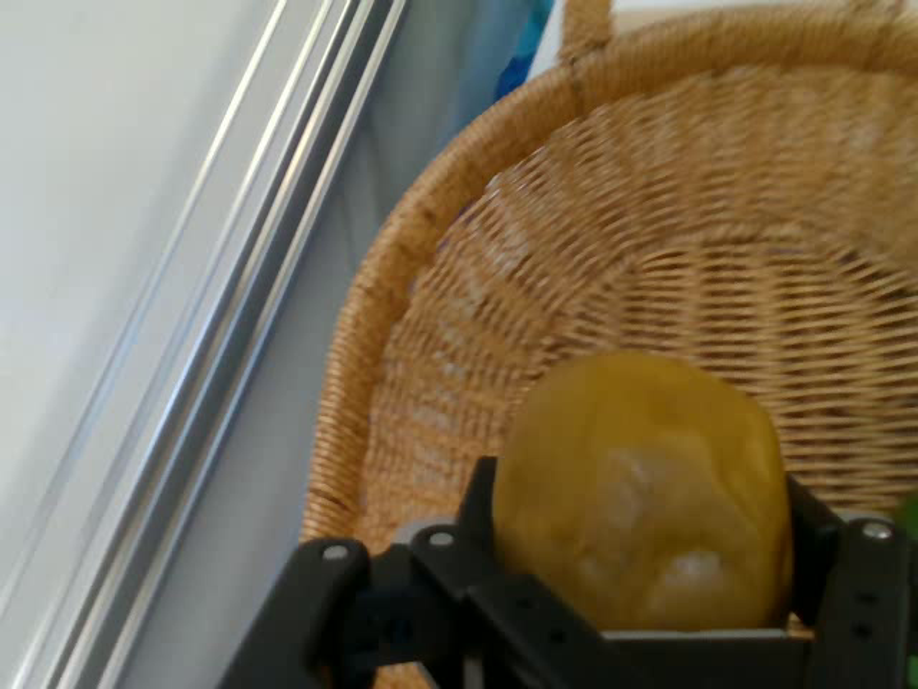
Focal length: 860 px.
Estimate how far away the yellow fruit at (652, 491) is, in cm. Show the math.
Actual size: about 4.9 cm
Opposite edges: (494, 491), (786, 491)
Size in the image = 786 - 494 = 292 px
Depth = focal length * actual size / size in the image = 860 * 4.9 / 292 = 14.4 cm
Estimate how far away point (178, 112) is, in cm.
50.2
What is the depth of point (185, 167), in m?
0.49
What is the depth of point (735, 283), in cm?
33.2
